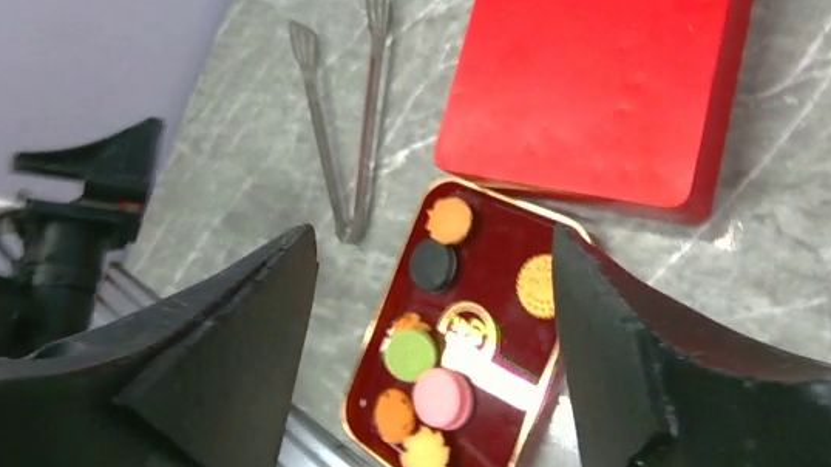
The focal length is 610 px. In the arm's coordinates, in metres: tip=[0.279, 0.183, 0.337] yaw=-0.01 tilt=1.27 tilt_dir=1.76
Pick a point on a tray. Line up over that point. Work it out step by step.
Tray: at (490, 340)
Going straight down, the gripper lands at: (711, 327)
Error right in the picture ~ -0.167 m
Error up in the picture ~ -0.004 m
Picture right, in the arm's axes = (cos(yaw), sin(yaw)) = (cos(-0.01), sin(-0.01)) = (1.000, -0.010)
Picture up, in the arm's axes = (-sin(yaw), cos(yaw)) = (0.010, 1.000)
Move = error right * picture right + error up * picture up = -0.167 * (1.000, -0.010) + (-0.004) * (0.010, 1.000) = (-0.167, -0.002) m
New position = tip + move = (0.279, 0.183) + (-0.167, -0.002) = (0.112, 0.181) m
Length of the move = sqrt((-0.167)**2 + (-0.002)**2) = 0.167 m
Lined up before the move (within 0.02 m)? 0.167 >= 0.02, so no
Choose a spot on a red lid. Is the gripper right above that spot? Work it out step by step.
Red lid: at (592, 92)
Going straight down, the gripper lands at: (711, 327)
Error right in the picture ~ -0.044 m
Error up in the picture ~ 0.156 m
Picture right, in the arm's axes = (cos(yaw), sin(yaw)) = (cos(-0.01), sin(-0.01)) = (1.000, -0.010)
Picture up, in the arm's axes = (-sin(yaw), cos(yaw)) = (0.010, 1.000)
Move = error right * picture right + error up * picture up = -0.044 * (1.000, -0.010) + 0.156 * (0.010, 1.000) = (-0.042, 0.156) m
New position = tip + move = (0.279, 0.183) + (-0.042, 0.156) = (0.237, 0.339) m
Length of the move = sqrt((-0.042)**2 + 0.156**2) = 0.162 m
Lined up (within 0.02 m)? 0.162 >= 0.02, so no
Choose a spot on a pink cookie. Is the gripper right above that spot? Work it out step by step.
Pink cookie: at (442, 393)
Going straight down, the gripper lands at: (711, 327)
Error right in the picture ~ -0.205 m
Error up in the picture ~ -0.044 m
Picture right, in the arm's axes = (cos(yaw), sin(yaw)) = (cos(-0.01), sin(-0.01)) = (1.000, -0.010)
Picture up, in the arm's axes = (-sin(yaw), cos(yaw)) = (0.010, 1.000)
Move = error right * picture right + error up * picture up = -0.205 * (1.000, -0.010) + (-0.044) * (0.010, 1.000) = (-0.205, -0.042) m
New position = tip + move = (0.279, 0.183) + (-0.205, -0.042) = (0.074, 0.141) m
Length of the move = sqrt((-0.205)**2 + (-0.042)**2) = 0.209 m
Lined up (within 0.02 m)? 0.209 >= 0.02, so no
